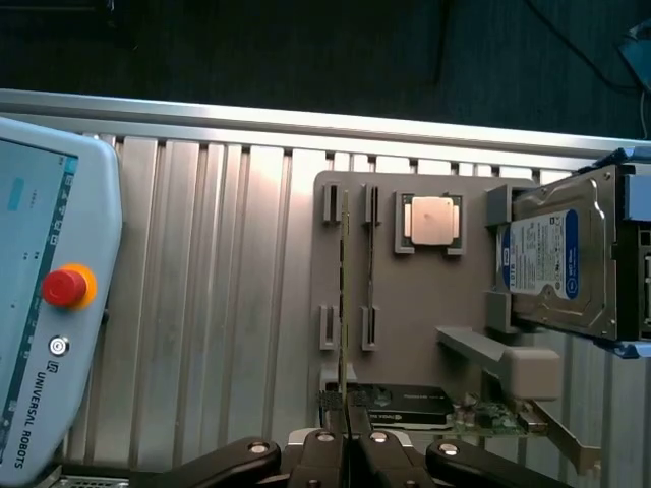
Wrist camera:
Q1. depth from camera for the teach pendant at (51,305)
I need it in cm. Answer in a sentence.
A1. Judging by eye, the teach pendant at (51,305) is 32.7 cm from the camera.

Q2. What's the camera depth reading for the loose processor at (430,222) (cm)? Answer in a sentence.
A2. The range from the camera to the loose processor at (430,222) is 35.6 cm.

Q3. In terms of distance from the camera, does the hard drive at (559,254) exceed the slatted table at (224,305)?
A3. Nope

Q4. From where this photo was taken, how far away is the spot at pixel (115,311) (cm)? Answer in a sentence.
A4. The distance from the camera to the spot at pixel (115,311) is 36.4 cm.

